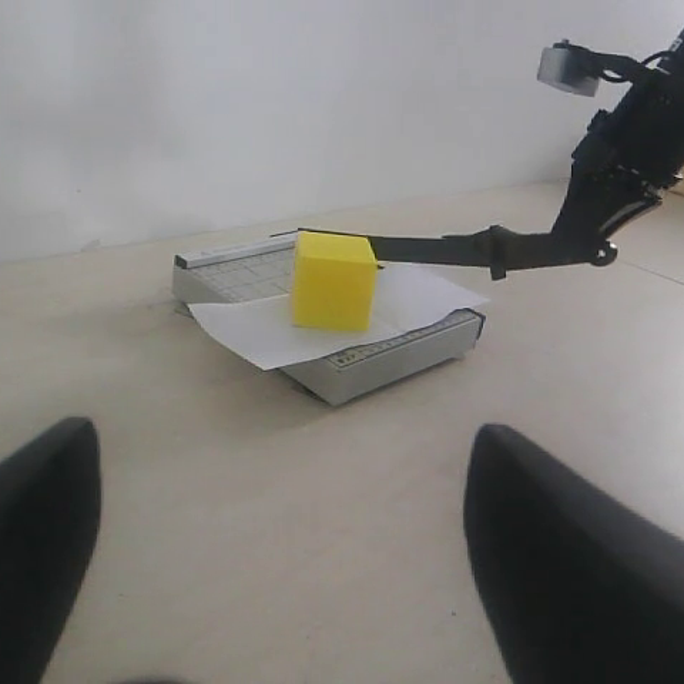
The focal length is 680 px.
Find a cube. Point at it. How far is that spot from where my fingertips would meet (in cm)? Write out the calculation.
Where the fingertips would meet: at (286, 471), depth ~ 12.1 cm
Cube: at (334, 280), depth ~ 53.5 cm
Forward = object depth - fingertip depth = 53.5 - 12.1 = 41.4 cm
Right of the fingertips ~ 3.6 cm
Down from the fingertips ~ -5.3 cm
Straight-line distance = sqrt(forward**2 + right**2 + down**2) = sqrt(41.4**2 + 3.6**2 + (-5.3)**2) = 41.9 cm
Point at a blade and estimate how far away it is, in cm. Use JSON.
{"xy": [426, 250], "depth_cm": 62.1}
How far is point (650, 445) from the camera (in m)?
0.521
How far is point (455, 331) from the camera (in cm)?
58.5
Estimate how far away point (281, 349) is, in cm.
51.3
